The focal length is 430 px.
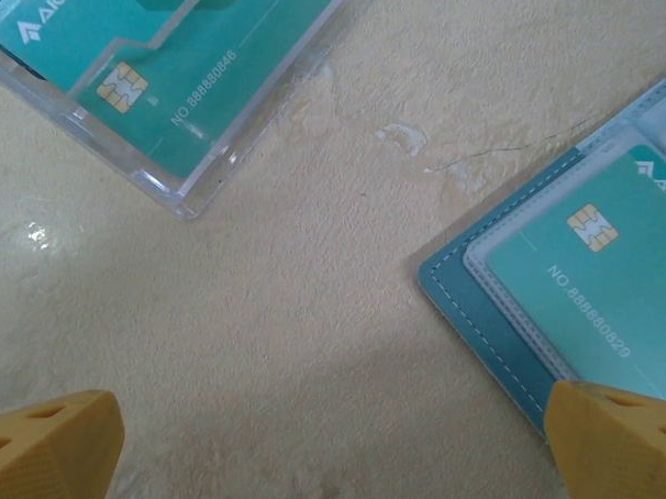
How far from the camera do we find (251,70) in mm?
128

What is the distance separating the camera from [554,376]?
0.11 m

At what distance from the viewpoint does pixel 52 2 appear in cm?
9.9

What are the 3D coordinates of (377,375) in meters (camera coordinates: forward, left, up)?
(0.118, -0.012, -0.035)

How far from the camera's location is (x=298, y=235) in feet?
0.42

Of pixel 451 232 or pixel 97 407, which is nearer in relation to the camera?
pixel 97 407

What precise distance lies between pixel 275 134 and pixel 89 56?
55 millimetres

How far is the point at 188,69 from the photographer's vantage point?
0.12 metres

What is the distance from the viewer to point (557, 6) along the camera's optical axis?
0.450 ft

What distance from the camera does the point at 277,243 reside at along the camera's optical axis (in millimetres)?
130

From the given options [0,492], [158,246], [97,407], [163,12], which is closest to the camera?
[0,492]

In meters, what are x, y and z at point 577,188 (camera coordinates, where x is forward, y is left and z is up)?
(0.117, -0.067, 0.017)

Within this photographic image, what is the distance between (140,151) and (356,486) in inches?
4.25

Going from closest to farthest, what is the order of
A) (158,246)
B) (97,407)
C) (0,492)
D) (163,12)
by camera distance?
(0,492) → (97,407) → (163,12) → (158,246)

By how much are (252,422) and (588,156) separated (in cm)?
12.0

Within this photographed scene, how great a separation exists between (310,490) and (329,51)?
5.26 inches

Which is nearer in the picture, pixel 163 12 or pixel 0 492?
pixel 0 492

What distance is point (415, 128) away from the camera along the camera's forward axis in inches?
5.24

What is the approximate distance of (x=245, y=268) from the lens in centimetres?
12.9

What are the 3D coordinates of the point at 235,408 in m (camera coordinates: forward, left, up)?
(0.120, 0.027, -0.045)

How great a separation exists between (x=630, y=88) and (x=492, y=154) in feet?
0.15

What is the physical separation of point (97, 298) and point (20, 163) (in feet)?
0.19
